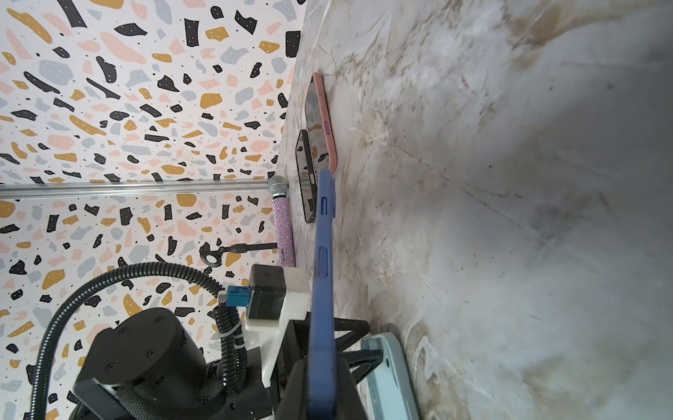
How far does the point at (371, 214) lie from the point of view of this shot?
Somewhere near 274 mm.
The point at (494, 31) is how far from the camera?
The camera is 144 mm from the point at (494, 31).
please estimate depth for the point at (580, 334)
Looks like 112 mm.
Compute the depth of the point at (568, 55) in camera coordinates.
114 mm or so.
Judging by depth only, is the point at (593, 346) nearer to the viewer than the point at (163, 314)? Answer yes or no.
yes
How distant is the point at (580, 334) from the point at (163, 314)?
That's roughly 247 mm.
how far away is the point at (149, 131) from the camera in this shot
About 696 mm from the camera.
